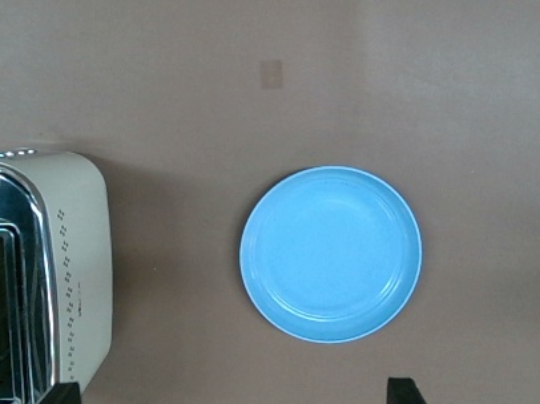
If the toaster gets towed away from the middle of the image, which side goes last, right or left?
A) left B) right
B
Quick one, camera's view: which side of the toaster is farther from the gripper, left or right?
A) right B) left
B
